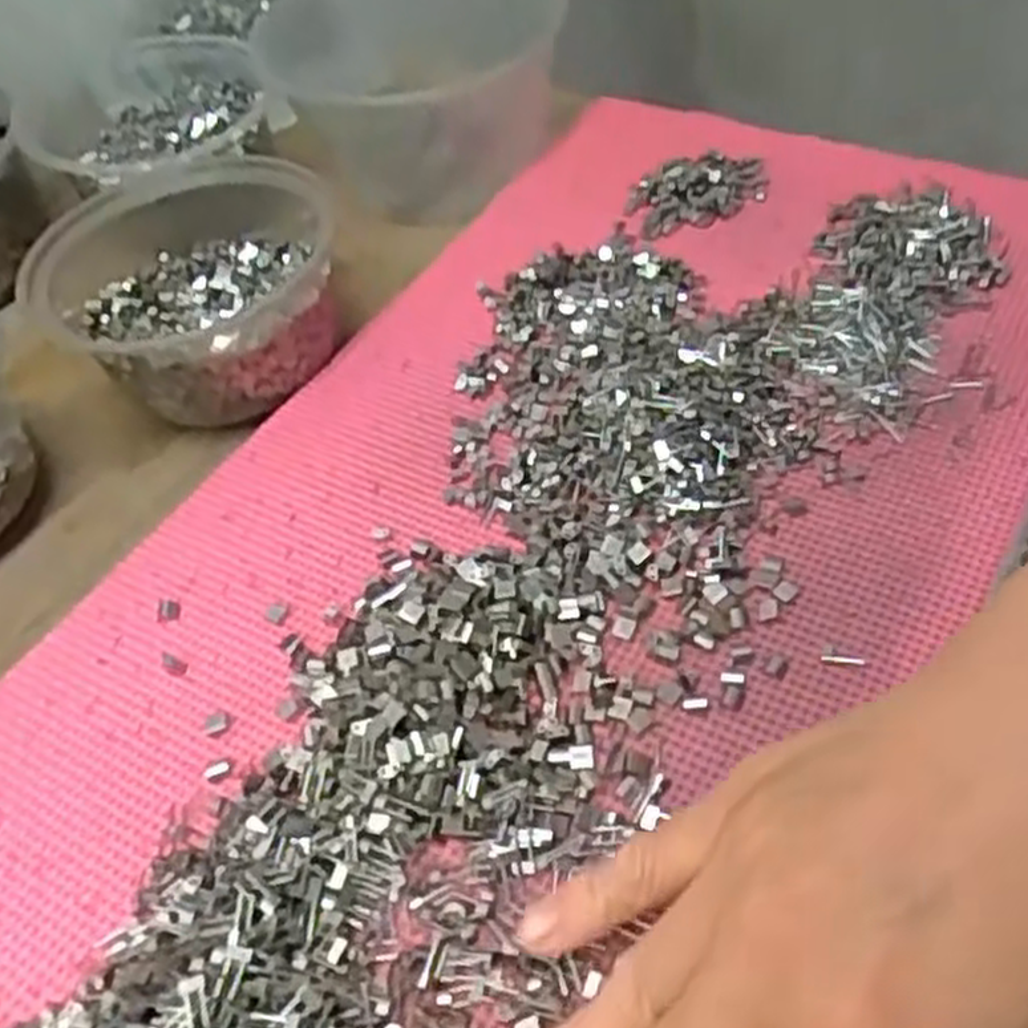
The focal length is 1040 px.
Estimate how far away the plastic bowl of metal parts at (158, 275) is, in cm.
40.3
